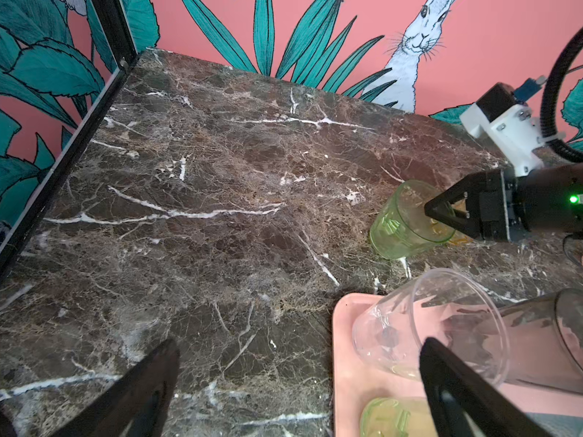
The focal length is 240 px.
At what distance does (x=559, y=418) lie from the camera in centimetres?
23.1

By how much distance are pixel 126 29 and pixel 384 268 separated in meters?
0.588

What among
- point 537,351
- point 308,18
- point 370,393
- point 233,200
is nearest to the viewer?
point 537,351

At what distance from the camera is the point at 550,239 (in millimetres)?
453

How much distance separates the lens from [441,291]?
8.68 inches

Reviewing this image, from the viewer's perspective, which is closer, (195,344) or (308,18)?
(195,344)

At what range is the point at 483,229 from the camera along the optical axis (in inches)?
9.61

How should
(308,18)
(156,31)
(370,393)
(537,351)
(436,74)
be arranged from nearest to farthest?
(537,351) → (370,393) → (308,18) → (156,31) → (436,74)

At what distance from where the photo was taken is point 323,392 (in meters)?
0.277

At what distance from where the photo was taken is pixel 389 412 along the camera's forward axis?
0.730ft

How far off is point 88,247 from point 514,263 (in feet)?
2.058

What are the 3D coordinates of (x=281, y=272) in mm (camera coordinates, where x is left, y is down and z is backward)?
(14, 66, -326)

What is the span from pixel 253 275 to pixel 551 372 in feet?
0.984

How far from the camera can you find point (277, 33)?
1.446 ft

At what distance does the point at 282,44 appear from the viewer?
17.95 inches

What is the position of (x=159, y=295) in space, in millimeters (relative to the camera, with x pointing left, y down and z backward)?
(150, 82, -287)

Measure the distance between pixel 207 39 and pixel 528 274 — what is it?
689mm

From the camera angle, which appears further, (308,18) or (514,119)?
(308,18)

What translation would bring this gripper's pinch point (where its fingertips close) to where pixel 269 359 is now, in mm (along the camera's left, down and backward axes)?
(26, 99, -185)

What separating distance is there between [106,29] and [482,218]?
629mm

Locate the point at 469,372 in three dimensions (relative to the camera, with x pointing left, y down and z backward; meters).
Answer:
(-0.053, 0.043, -0.073)

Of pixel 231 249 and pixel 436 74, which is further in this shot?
pixel 436 74

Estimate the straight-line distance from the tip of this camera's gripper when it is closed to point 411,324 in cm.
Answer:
12.5

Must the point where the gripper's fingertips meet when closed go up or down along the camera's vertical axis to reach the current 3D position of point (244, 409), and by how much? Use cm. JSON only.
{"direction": "down", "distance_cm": 13.4}

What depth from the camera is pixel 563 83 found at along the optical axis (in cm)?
48.4

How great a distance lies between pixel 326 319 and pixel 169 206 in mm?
249

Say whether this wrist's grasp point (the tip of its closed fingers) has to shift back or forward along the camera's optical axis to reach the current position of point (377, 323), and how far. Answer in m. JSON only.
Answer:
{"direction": "forward", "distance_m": 0.143}
